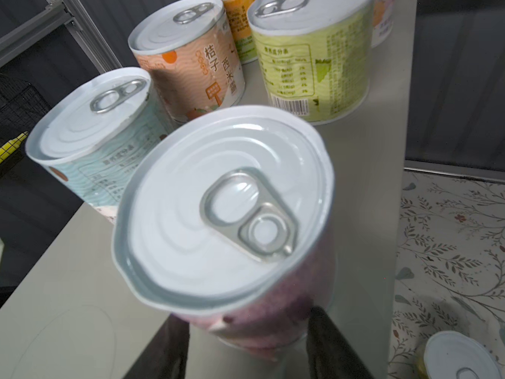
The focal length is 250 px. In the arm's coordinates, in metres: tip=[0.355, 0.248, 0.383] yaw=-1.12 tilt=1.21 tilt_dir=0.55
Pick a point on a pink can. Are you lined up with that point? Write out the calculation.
Pink can: pixel (195, 269)
Spot straight below the gripper: (246, 321)
Error right in the image ~ -0.003 m
Error up in the image ~ 0.003 m
Image right, in the arm's axes = (cos(yaw), sin(yaw)) = (cos(-1.12), sin(-1.12)) = (0.436, -0.900)
Image up, in the arm's axes = (-sin(yaw), cos(yaw)) = (0.900, 0.436)
Move = error right * image right + error up * image up = -0.003 * (0.436, -0.900) + 0.003 * (0.900, 0.436) = (0.001, 0.004) m
Goal = tip + move = (0.355, 0.248) + (0.001, 0.004) = (0.356, 0.252) m
Length of the move = sqrt(0.001**2 + 0.004**2) = 0.004 m
Lined up (within 0.02 m)? 0.004 < 0.02, so yes
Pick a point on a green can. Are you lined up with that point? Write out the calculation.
Green can: pixel (311, 17)
Spot straight below the gripper: (246, 321)
Error right in the image ~ 0.049 m
Error up in the image ~ 0.125 m
Image right, in the arm's axes = (cos(yaw), sin(yaw)) = (cos(-1.12), sin(-1.12)) = (0.436, -0.900)
Image up, in the arm's axes = (-sin(yaw), cos(yaw)) = (0.900, 0.436)
Move = error right * image right + error up * image up = 0.049 * (0.436, -0.900) + 0.125 * (0.900, 0.436) = (0.134, 0.010) m
Goal = tip + move = (0.355, 0.248) + (0.134, 0.010) = (0.489, 0.258) m
Length of the move = sqrt(0.134**2 + 0.010**2) = 0.134 m
Lined up (within 0.02 m)? 0.134 >= 0.02, so no
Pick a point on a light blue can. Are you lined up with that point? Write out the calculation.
Light blue can: pixel (95, 136)
Spot straight below the gripper: (246, 321)
Error right in the image ~ -0.067 m
Error up in the image ~ 0.075 m
Image right, in the arm's axes = (cos(yaw), sin(yaw)) = (cos(-1.12), sin(-1.12)) = (0.436, -0.900)
Image up, in the arm's axes = (-sin(yaw), cos(yaw)) = (0.900, 0.436)
Move = error right * image right + error up * image up = -0.067 * (0.436, -0.900) + 0.075 * (0.900, 0.436) = (0.038, 0.093) m
Goal = tip + move = (0.355, 0.248) + (0.038, 0.093) = (0.393, 0.341) m
Length of the move = sqrt(0.038**2 + 0.093**2) = 0.100 m
Lined up (within 0.02 m)? 0.100 >= 0.02, so no
